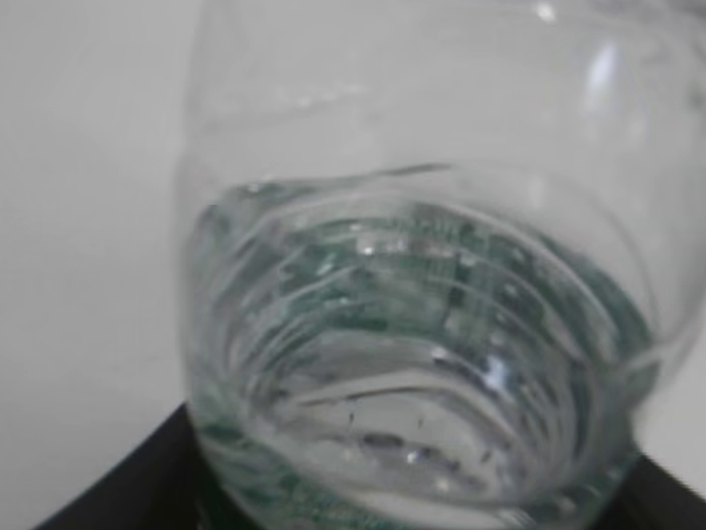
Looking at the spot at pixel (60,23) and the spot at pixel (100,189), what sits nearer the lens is the spot at pixel (100,189).
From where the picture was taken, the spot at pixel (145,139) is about 26.7 centimeters away.
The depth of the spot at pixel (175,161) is 26.0 centimeters.
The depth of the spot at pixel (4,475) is 15.3 centimeters.
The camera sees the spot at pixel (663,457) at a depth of 18.8 centimeters.
